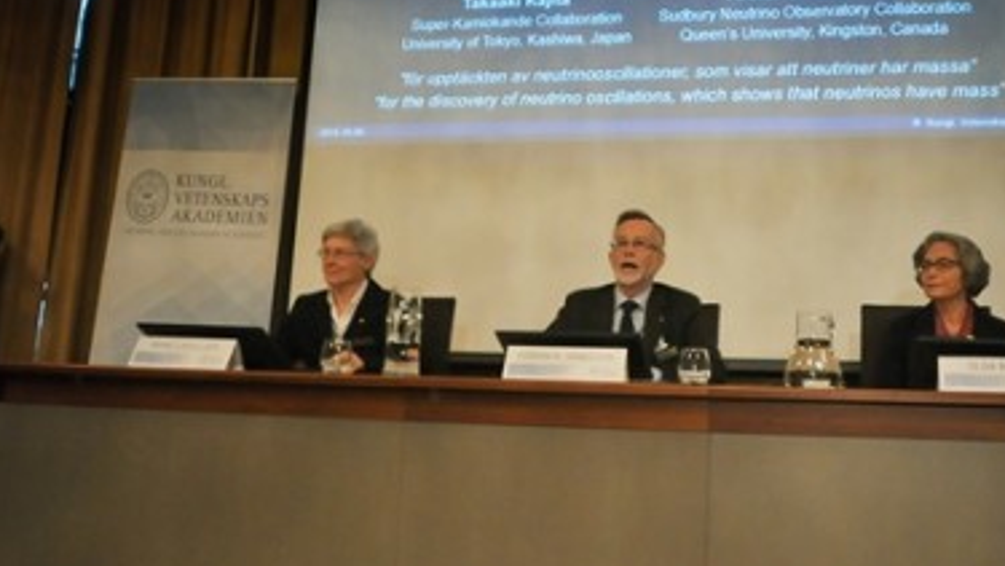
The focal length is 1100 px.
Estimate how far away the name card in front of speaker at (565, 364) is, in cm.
261.1
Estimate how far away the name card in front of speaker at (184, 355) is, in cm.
280.5
